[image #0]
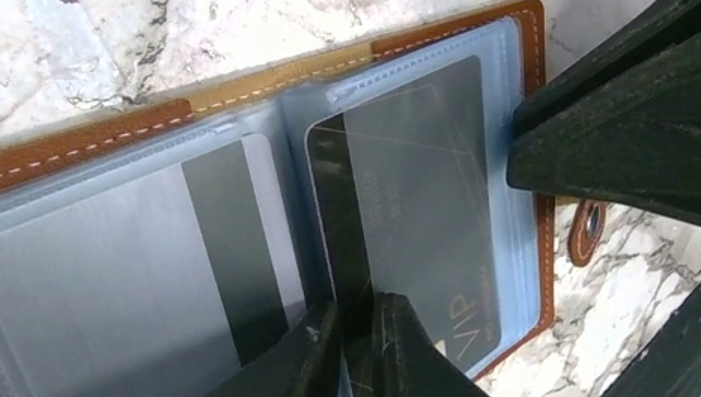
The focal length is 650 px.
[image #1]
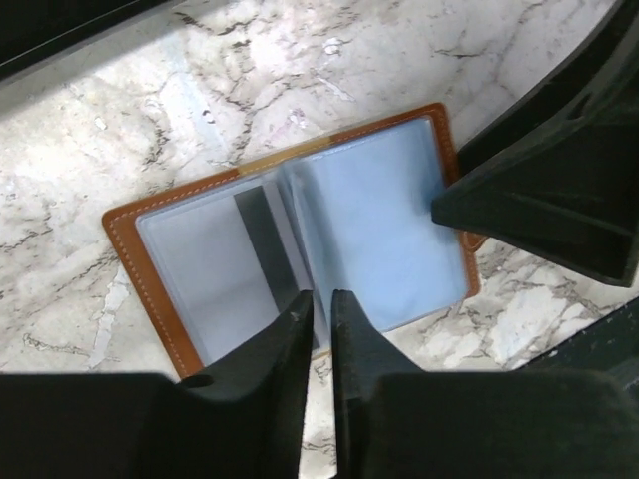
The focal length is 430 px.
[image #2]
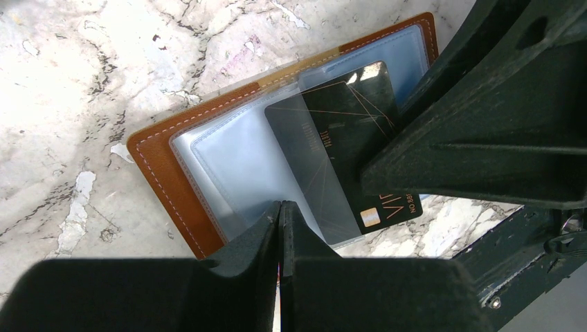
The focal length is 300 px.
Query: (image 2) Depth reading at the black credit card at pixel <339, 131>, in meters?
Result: ~0.136 metres
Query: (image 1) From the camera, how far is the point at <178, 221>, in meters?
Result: ~0.189 metres
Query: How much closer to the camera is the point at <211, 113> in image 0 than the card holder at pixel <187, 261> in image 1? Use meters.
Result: 0.069 metres
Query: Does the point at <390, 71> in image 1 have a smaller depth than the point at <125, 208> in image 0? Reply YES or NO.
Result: NO
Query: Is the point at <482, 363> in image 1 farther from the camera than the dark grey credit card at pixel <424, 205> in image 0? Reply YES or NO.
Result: YES
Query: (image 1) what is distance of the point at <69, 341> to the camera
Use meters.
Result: ~0.190 metres
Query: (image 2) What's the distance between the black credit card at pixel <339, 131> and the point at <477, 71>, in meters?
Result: ~0.057 metres
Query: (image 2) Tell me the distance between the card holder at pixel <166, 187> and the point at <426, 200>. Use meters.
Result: ~0.159 metres
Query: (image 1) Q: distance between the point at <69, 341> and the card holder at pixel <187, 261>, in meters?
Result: ~0.060 metres
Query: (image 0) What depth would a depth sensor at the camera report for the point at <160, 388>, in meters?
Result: ~0.123 metres
